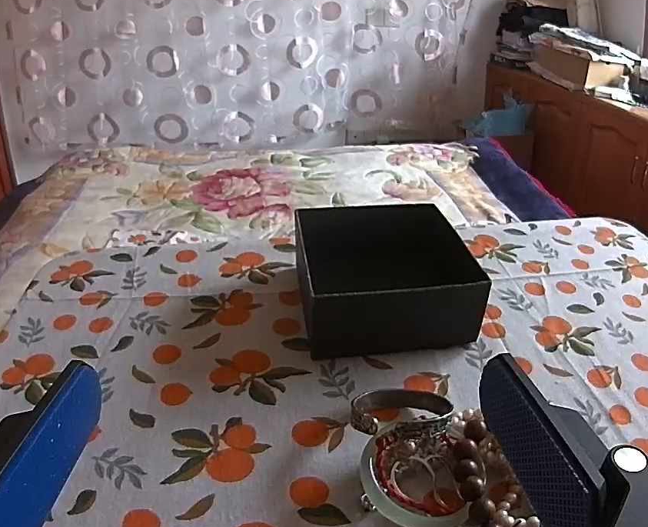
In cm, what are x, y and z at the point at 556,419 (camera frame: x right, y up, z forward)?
(4.6, -3.1, 8.2)

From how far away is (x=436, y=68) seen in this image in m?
2.129

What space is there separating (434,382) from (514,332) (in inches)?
3.56

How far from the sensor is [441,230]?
39.2 centimetres

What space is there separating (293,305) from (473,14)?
87.39 inches

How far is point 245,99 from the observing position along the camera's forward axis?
208.3 cm

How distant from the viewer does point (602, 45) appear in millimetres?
1505

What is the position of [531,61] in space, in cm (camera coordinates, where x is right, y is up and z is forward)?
(99.2, 92.1, 192.5)

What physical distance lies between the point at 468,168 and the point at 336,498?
134.0cm

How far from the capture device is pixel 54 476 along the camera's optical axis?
0.263 ft

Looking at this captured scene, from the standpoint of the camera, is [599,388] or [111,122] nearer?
[599,388]

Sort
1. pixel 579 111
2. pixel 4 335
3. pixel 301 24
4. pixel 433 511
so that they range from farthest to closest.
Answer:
1. pixel 301 24
2. pixel 579 111
3. pixel 4 335
4. pixel 433 511

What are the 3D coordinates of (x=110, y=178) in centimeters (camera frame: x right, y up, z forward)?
(-60.8, 23.8, 123.6)

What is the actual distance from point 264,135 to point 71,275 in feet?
6.206

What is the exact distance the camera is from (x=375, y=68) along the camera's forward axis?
82.91 inches

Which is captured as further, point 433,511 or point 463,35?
point 463,35

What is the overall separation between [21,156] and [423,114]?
2.025m

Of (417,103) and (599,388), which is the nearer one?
(599,388)

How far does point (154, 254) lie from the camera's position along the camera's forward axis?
0.445 meters

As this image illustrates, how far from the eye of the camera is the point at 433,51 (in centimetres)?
206.5

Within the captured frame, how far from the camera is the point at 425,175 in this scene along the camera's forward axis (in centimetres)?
136.2

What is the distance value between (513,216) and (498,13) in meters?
1.501

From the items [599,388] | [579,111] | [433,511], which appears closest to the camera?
[433,511]
